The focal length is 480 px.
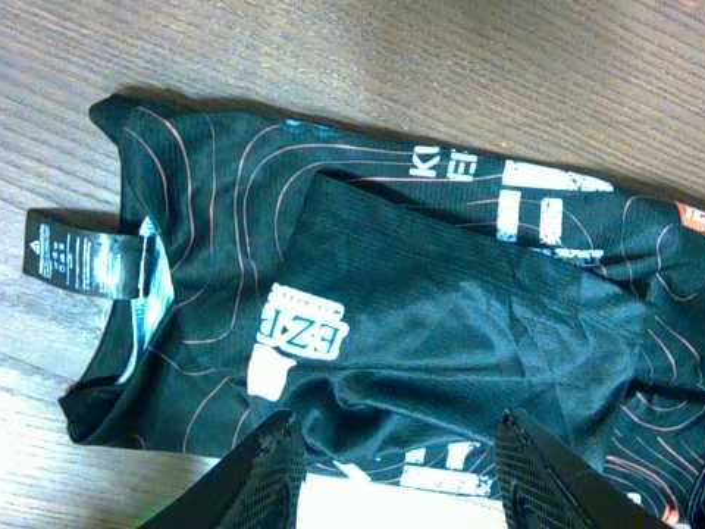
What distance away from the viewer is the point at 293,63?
202 mm

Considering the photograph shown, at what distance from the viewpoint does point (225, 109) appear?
0.678 feet

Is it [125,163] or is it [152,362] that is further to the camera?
[152,362]

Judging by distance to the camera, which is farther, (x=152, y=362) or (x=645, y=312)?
(x=152, y=362)

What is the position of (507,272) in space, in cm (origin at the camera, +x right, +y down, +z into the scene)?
(6.9, 0.4, 20.8)

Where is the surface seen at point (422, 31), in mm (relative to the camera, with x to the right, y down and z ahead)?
(29, -98, 198)

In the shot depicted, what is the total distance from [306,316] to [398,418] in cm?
7.7

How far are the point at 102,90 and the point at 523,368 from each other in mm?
219

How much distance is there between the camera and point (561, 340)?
8.41 inches

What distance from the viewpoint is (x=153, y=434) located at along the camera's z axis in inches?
9.73

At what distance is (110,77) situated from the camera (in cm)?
20.3

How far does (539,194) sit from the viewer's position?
0.697 feet

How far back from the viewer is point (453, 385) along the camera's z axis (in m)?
0.226

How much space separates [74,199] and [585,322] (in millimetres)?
234

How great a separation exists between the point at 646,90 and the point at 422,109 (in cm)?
10.5

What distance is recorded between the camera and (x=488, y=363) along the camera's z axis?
21.7 centimetres

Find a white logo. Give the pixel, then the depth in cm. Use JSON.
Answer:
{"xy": [295, 338], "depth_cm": 20.4}
